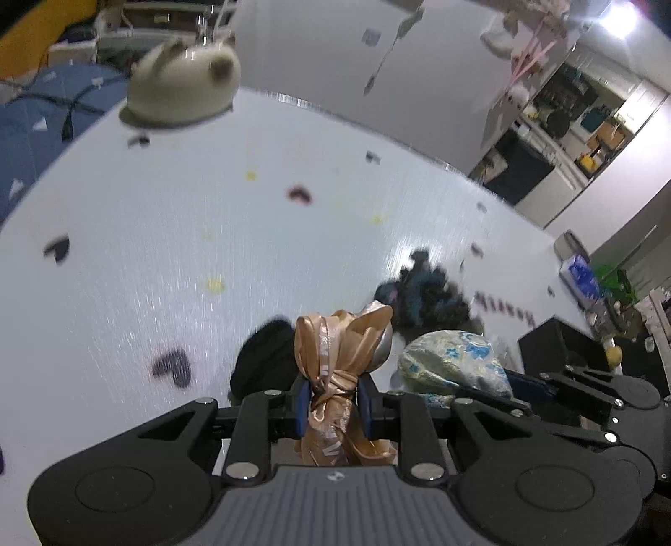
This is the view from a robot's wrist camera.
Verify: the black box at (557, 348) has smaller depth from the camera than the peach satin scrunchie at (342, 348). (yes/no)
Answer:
no
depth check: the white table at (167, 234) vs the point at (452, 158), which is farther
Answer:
the point at (452, 158)
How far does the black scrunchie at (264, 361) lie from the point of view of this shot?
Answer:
22.1 cm
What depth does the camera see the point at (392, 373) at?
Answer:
27.1 cm
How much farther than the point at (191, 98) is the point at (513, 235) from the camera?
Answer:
26.9 cm
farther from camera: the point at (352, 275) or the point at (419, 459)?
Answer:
the point at (352, 275)
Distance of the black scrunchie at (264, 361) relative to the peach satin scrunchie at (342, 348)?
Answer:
9.5 cm
